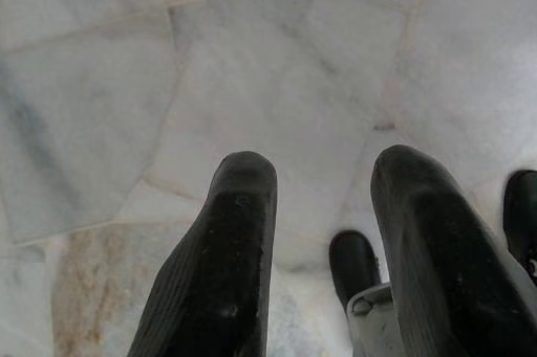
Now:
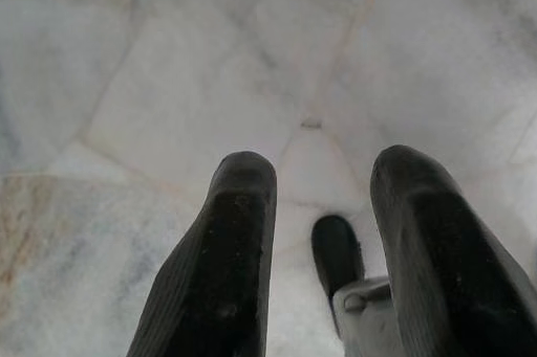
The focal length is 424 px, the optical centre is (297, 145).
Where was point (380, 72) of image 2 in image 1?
[444, 63]
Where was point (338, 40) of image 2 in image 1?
[396, 36]
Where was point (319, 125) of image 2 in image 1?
[392, 125]
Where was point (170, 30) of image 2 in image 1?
[220, 53]
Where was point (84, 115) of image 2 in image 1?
[144, 154]
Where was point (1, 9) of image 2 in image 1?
[31, 58]
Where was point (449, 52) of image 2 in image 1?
[509, 32]
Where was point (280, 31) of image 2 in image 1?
[336, 37]
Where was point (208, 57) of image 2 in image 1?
[265, 73]
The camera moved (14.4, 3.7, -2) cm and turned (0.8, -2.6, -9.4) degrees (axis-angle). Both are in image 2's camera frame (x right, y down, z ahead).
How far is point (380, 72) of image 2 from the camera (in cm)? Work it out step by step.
Same point in image 1: (444, 63)
Lens distortion: small
Corrected for the turn = (444, 63) rotated by (-0.8, 2.6, 9.4) degrees = (477, 95)
Shift in x = 477 - 380 = 97 px
Pixels from centre = 477 - 297 = 180 px
Depth = (focal length · move right - pixels from centre · move ahead) / shift = (424 · 14.4 - 180 · (-2)) / 97 = (6105.6 - (-360)) / 97 = 6465.6 / 97 = 66.7 cm
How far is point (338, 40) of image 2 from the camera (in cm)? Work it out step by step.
Same point in image 1: (396, 36)
Lens distortion: small
Corrected for the turn = (396, 36) rotated by (-0.8, 2.6, 9.4) degrees = (432, 60)
Shift in x = 432 - 338 = 94 px
Pixels from centre = 432 - 297 = 135 px
Depth = (focal length · move right - pixels from centre · move ahead) / shift = (424 · 14.4 - 135 · (-2)) / 94 = (6105.6 - (-270)) / 94 = 6375.6 / 94 = 67.8 cm
